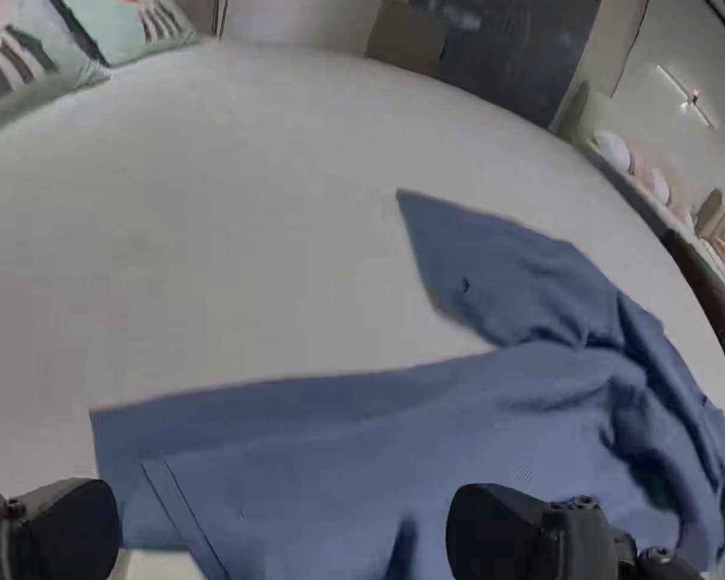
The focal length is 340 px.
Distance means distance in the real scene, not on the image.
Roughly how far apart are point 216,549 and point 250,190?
9.66 inches

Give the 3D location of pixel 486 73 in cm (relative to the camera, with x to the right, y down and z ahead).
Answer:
(109.4, -175.4, 237.0)

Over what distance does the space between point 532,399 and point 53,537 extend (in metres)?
0.235

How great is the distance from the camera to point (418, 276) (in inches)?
9.44

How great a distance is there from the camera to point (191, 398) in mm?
132

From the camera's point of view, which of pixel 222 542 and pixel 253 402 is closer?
pixel 222 542

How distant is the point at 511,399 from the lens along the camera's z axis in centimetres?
18.9

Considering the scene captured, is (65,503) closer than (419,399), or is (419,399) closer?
(65,503)

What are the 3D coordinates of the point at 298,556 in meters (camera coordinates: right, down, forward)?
(-0.019, 0.102, 0.102)

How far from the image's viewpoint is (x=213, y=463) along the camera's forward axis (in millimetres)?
117

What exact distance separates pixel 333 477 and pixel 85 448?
0.110 m

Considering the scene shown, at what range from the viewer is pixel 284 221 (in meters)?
0.239

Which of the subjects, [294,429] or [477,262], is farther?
[477,262]

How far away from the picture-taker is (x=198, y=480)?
109 millimetres

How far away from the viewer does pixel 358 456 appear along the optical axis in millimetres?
139

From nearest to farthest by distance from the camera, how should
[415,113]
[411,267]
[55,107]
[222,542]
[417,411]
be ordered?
1. [222,542]
2. [417,411]
3. [411,267]
4. [55,107]
5. [415,113]

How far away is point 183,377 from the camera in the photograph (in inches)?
5.42

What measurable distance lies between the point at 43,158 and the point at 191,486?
0.361m

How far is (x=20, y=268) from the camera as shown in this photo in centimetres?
14.1

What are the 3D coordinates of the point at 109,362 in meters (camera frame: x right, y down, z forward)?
(-0.120, 0.033, 0.128)

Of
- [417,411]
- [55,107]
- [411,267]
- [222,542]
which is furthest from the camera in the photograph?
[55,107]

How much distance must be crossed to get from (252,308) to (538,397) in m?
0.185

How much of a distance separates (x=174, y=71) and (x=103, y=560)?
0.745 metres
